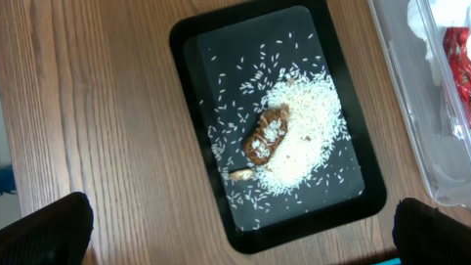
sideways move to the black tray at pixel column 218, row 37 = left: 1.3 inches
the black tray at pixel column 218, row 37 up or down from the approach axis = down
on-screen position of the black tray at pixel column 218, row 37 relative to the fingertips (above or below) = above
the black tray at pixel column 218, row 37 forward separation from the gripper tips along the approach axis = 12.6 inches
